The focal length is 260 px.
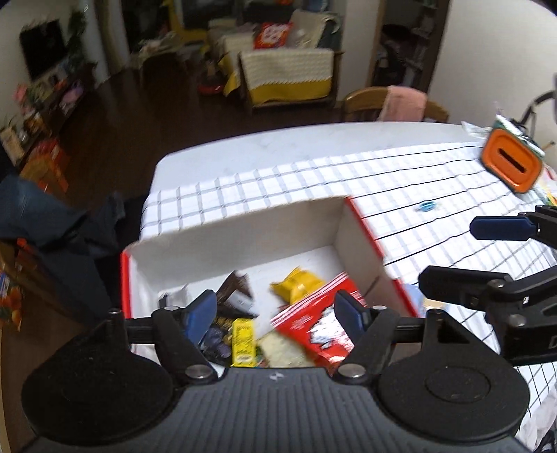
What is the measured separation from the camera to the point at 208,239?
0.301 metres

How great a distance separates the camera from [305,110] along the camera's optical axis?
1982 mm

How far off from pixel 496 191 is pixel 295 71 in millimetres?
1658

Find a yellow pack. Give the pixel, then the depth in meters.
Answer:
[298, 284], 0.324 meters

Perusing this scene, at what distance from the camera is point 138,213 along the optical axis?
0.812 m

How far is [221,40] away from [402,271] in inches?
105.97

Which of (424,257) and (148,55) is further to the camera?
(148,55)

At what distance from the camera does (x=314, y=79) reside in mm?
1757

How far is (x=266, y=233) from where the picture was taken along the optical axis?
1.066ft

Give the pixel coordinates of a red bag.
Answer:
(309, 328)

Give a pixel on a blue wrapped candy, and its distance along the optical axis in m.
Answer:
(426, 206), 0.448 m

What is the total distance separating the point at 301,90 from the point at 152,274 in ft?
6.328

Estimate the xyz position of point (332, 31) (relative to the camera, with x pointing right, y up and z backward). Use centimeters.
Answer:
(43.5, 157.1, -156.4)

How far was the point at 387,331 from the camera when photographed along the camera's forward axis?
79 mm

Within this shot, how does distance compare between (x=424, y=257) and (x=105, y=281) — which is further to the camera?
(x=105, y=281)

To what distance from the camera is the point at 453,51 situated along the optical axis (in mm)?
810

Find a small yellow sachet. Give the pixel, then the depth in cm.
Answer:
[242,340], 27.6 cm

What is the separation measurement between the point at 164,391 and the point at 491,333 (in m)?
0.463

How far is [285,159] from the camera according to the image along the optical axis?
51.9 cm

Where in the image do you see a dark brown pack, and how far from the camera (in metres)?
[236,294], 0.308 metres

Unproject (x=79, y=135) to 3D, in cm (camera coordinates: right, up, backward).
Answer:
(-200.7, 99.0, -197.1)

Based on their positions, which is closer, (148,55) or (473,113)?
(473,113)
